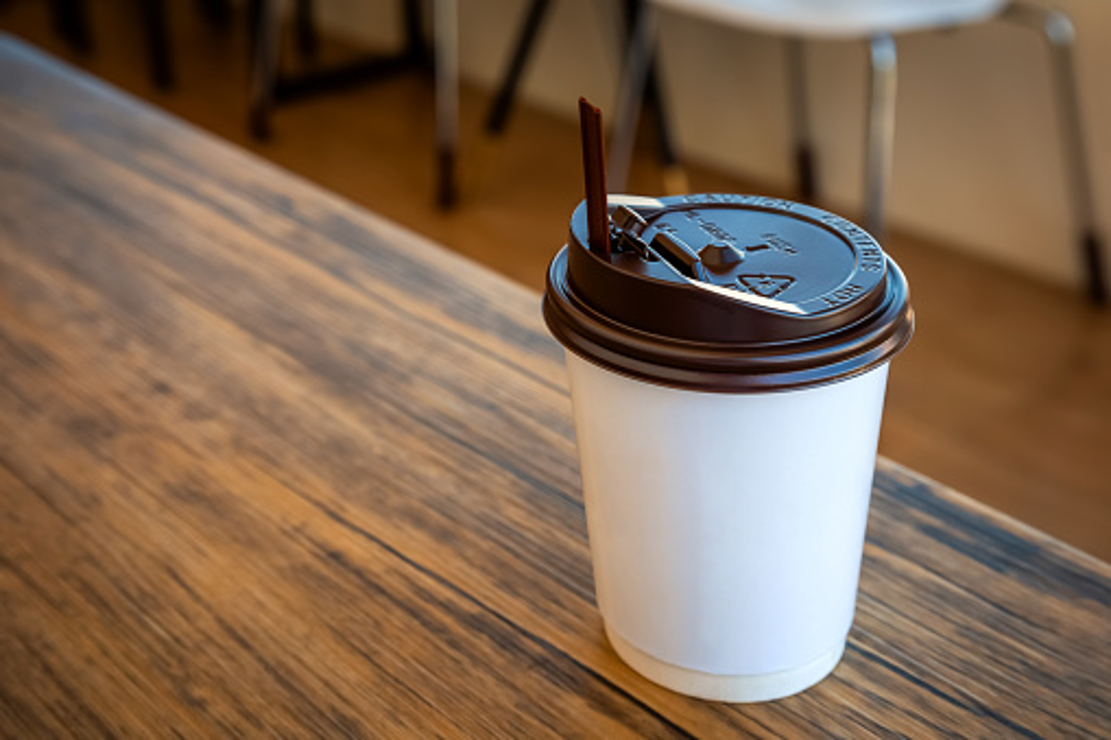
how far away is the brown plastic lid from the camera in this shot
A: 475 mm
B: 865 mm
A
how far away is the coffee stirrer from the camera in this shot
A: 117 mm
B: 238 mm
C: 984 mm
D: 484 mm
D
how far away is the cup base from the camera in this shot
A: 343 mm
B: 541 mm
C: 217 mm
B
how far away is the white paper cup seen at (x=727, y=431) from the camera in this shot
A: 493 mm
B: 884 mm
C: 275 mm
A
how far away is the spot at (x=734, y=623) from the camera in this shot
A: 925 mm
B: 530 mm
B
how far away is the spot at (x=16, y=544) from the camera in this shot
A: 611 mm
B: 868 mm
A
